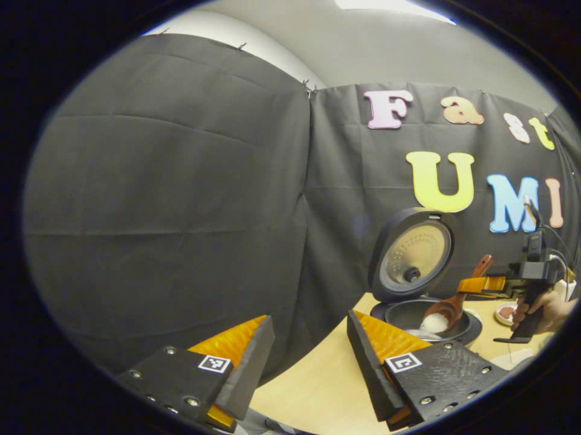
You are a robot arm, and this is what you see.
Is the wooden spoon at (455, 302) more distant from the camera than 18 inches? Return a boolean. false
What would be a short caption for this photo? Scooping rice from a cooker
Is the surface at (156, 170) at a shallower depth than the surface at (210, 181)? Return a boolean. true
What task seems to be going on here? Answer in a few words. Scooping rice with a spoon
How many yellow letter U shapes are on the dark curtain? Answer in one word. One
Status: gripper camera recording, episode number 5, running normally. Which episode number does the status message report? Episode 5
how far away is the surface at (213, 241) from the camera in this shot
No need to be exact. 25 inches
